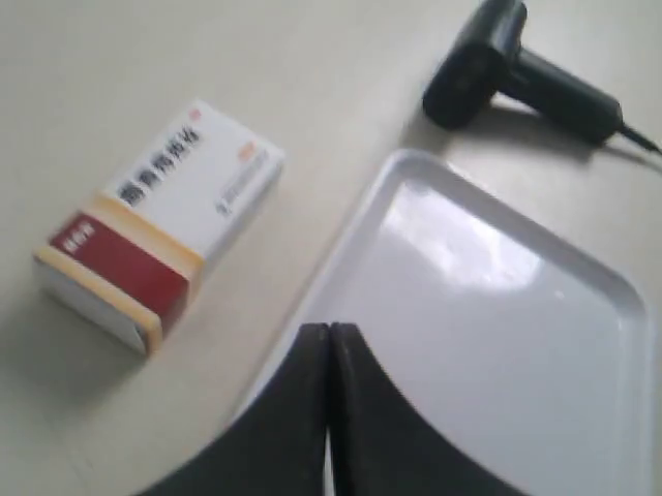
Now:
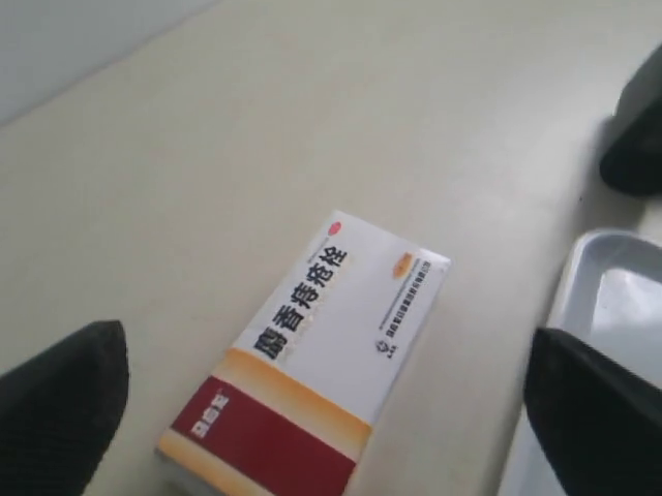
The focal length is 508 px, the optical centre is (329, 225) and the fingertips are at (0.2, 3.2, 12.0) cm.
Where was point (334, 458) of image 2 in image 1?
[173, 275]
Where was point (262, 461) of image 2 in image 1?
[119, 269]
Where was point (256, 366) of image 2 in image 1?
[117, 208]
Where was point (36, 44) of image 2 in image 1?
out of view
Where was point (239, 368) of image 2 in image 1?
[104, 208]
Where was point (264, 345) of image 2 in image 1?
[125, 194]
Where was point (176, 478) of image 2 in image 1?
[50, 283]
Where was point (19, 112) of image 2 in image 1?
out of view
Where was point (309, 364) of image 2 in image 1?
[163, 213]
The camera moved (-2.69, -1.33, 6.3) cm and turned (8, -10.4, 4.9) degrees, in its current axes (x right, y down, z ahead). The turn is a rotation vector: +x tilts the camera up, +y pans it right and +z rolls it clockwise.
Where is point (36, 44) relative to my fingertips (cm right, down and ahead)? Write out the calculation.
Same point in image 1: out of view, so can't triangulate
Estimated depth ≈ 27.8 cm
Right of the camera ≈ -15.8 cm
Down from the camera ≈ -9.7 cm
From the fingertips = (right, down, depth) − fingertips = (-15.8, -9.7, 27.8) − (0.2, 3.2, 12.0) = (-16.0, -12.9, 15.8) cm
Between the fingers? no
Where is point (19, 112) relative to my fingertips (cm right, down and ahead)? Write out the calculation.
Same point in image 1: out of view, so can't triangulate
Estimated depth ≈ 29.0 cm
Right of the camera ≈ -17.5 cm
Down from the camera ≈ -6.4 cm
From the fingertips = (right, down, depth) − fingertips = (-17.5, -6.4, 29.0) − (0.2, 3.2, 12.0) = (-17.7, -9.6, 17.0) cm
Between the fingers? no
